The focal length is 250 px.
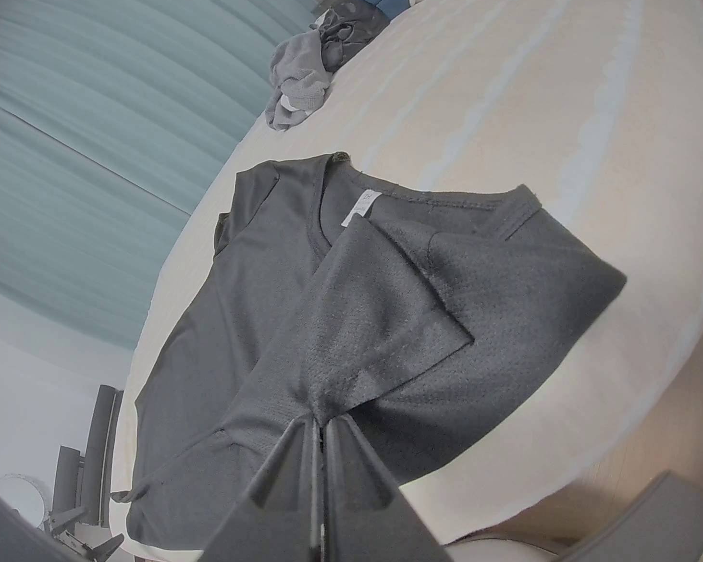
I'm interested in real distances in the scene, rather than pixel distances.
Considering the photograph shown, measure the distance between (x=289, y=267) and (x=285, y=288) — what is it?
0.019 metres

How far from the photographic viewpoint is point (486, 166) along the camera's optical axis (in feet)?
0.395

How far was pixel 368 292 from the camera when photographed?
0.112 m

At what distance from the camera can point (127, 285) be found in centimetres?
153.6

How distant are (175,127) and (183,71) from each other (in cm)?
34.2

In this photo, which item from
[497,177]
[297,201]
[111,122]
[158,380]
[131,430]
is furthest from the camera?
[111,122]

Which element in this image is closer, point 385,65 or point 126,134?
point 385,65

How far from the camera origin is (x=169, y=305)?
21.81 inches

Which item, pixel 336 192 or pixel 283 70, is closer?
pixel 336 192

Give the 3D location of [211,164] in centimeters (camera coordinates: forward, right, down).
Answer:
(136.3, -88.2, -76.5)

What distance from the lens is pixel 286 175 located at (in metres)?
0.295

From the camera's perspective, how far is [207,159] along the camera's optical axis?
4.374ft

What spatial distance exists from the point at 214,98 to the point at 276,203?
4.913ft

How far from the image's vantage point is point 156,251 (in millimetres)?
1506

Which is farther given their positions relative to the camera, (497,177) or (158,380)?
(158,380)

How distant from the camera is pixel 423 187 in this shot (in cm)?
14.6

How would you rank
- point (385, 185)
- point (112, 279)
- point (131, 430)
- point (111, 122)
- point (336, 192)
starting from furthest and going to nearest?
point (112, 279), point (111, 122), point (131, 430), point (336, 192), point (385, 185)

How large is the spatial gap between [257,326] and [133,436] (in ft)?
1.897

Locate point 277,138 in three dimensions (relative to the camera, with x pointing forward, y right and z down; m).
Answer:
(0.464, -0.148, -0.300)

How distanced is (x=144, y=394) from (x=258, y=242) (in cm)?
43.8

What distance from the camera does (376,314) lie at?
0.107 metres

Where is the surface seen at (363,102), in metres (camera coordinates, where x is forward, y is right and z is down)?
(0.258, 0.020, -0.210)
